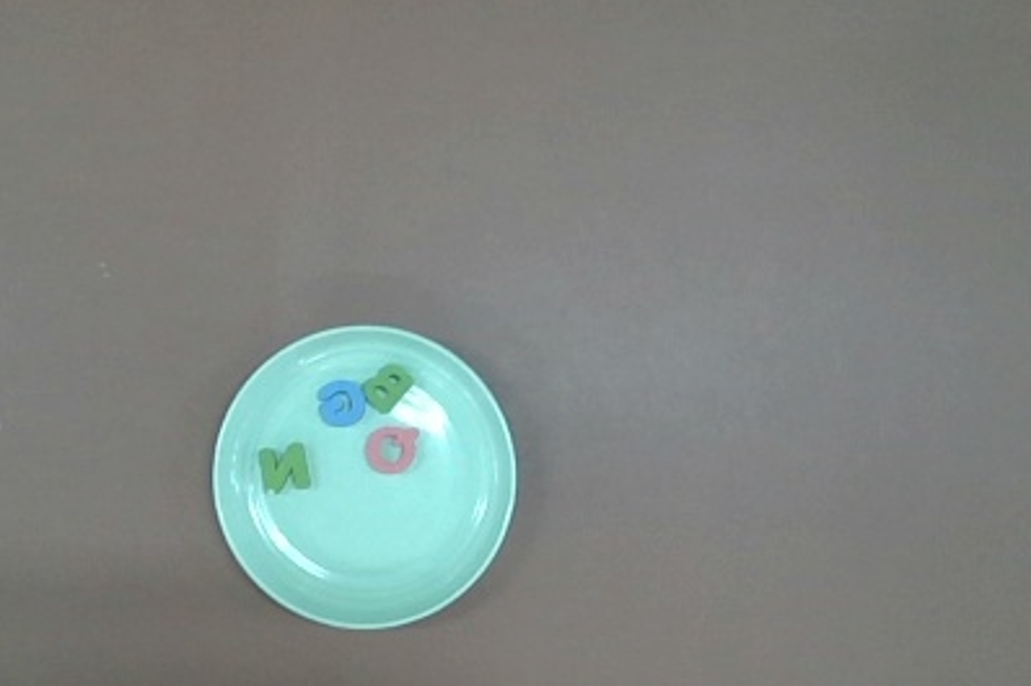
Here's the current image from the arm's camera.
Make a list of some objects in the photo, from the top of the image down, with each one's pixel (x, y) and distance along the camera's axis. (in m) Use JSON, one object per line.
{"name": "green letter", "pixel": [387, 387], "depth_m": 0.673}
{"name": "blue letter", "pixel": [340, 402], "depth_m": 0.675}
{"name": "pink letter", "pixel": [402, 438], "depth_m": 0.674}
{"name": "green letter", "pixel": [278, 472], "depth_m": 0.674}
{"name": "mint green plate", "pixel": [363, 477], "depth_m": 0.675}

